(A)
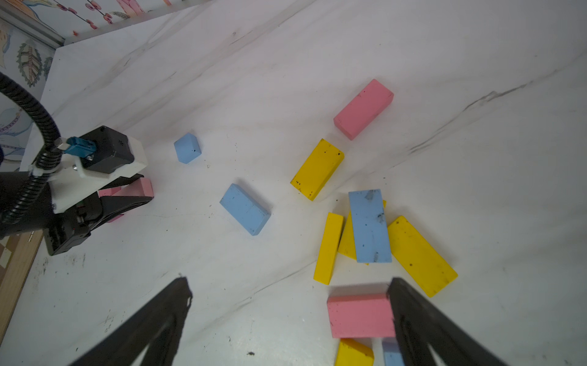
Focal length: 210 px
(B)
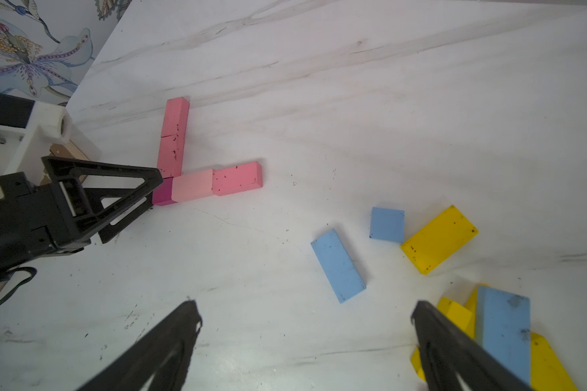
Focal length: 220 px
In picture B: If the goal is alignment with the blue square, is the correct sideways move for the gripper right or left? right
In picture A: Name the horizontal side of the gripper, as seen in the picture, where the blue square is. left
